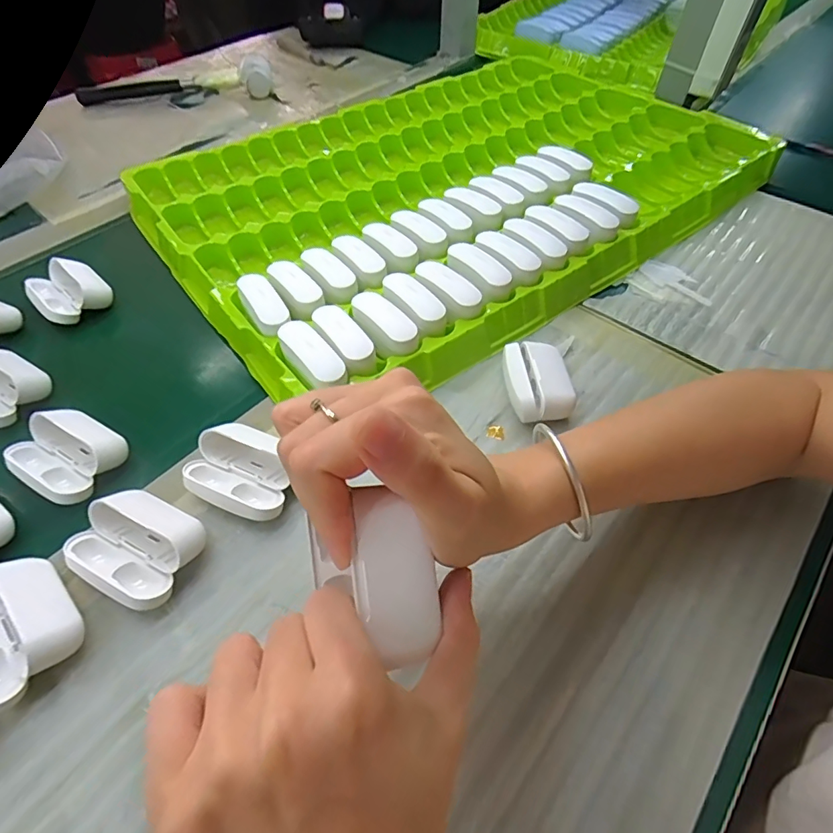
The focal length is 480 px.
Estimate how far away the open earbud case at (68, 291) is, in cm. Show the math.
Endpoints: (52, 257), (98, 310)
Actual size: about 6.0 cm
Size in the image = sqrt((98 - 52)^2 + (310 - 257)^2) = 70 px
Depth = focal length * actual size / size in the image = 480 * 6.0 / 70 = 41.1 cm
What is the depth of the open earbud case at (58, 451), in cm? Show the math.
Endpoints: (34, 412), (109, 471)
Actual size: about 6.3 cm
Size in the image = sqrt((109 - 34)^2 + (471 - 412)^2) = 95 px
Depth = focal length * actual size / size in the image = 480 * 6.3 / 95 = 31.8 cm
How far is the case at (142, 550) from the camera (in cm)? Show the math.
Endpoints: (89, 504), (185, 565)
Actual size: about 6.3 cm
Size in the image = sqrt((185 - 89)^2 + (565 - 504)^2) = 114 px
Depth = focal length * actual size / size in the image = 480 * 6.3 / 114 = 26.5 cm
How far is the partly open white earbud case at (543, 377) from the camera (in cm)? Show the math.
Endpoints: (534, 341), (534, 424)
Actual size: about 5.8 cm
Size in the image = 424 - 341 = 83 px
Depth = focal length * actual size / size in the image = 480 * 5.8 / 83 = 33.5 cm
